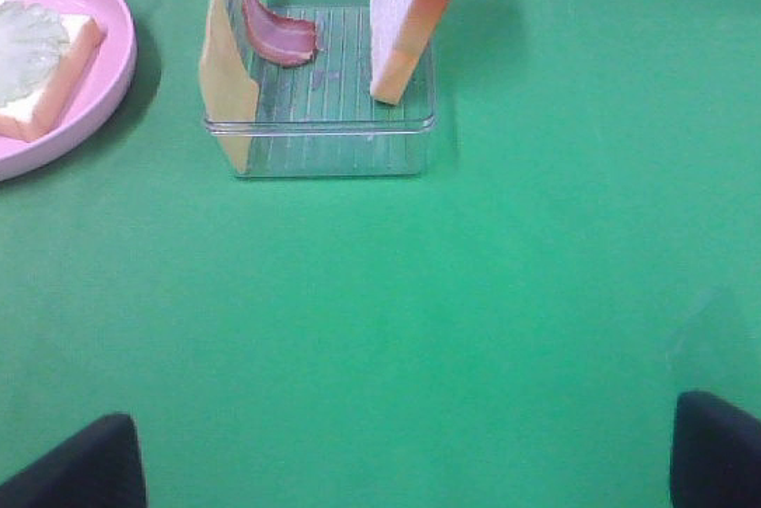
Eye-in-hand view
**Report the horizontal and vertical correction that brings the gripper in line with the bacon strip.
A. left 7.3 centimetres and up 4.5 centimetres B. left 7.3 centimetres and down 4.5 centimetres C. right 7.3 centimetres and down 4.5 centimetres D. right 7.3 centimetres and up 4.5 centimetres**
A.

**I need the approach-axis distance from the fingertips to the bacon strip.
A. 42.6 centimetres B. 20.5 centimetres**
A.

